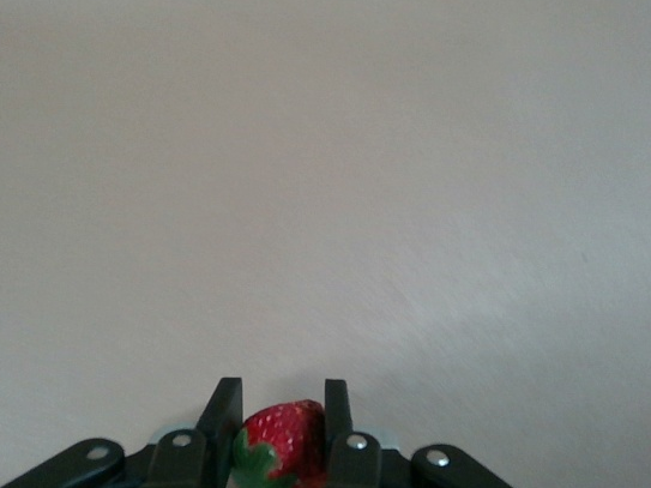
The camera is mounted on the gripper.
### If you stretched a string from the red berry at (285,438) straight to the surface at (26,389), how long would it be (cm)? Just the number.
10.7

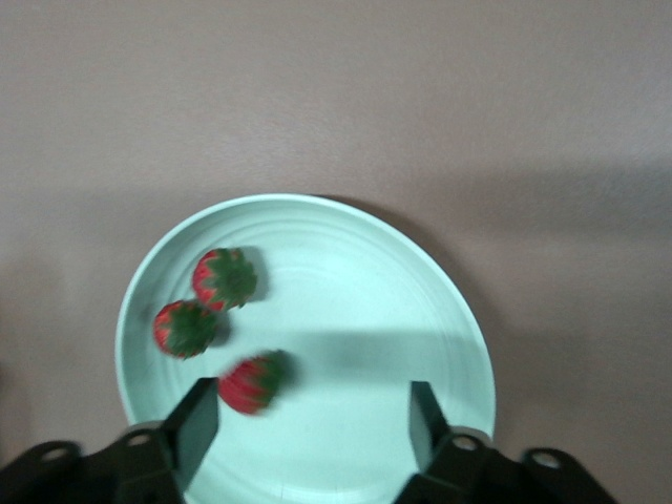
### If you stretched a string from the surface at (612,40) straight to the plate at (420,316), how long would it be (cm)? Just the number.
14.3

